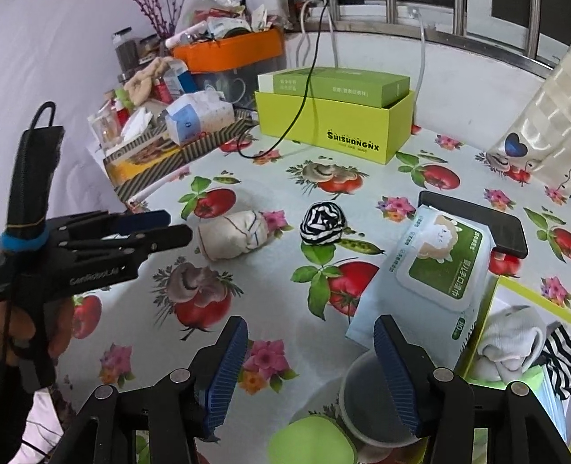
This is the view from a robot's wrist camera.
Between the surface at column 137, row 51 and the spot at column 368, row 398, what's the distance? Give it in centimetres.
About 119.7 centimeters.
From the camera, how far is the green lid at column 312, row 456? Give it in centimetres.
About 11.8 centimeters.
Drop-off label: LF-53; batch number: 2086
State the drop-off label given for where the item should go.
The drop-off label is LF-53.
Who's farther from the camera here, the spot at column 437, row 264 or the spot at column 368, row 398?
The spot at column 437, row 264.
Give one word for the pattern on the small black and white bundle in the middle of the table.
Striped
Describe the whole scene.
A table with a floral and fruit patterned cover holds a few small bundles, stacked boxes, a pale container and a bin of rolled fabric items. Black gripper jaws reach in from the bottom, and a hand holds another black device at the left. More containers and assorted items are crowded along the back near a window.
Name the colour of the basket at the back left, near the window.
The basket is orange.
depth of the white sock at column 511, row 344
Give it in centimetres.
About 14.7 centimeters.
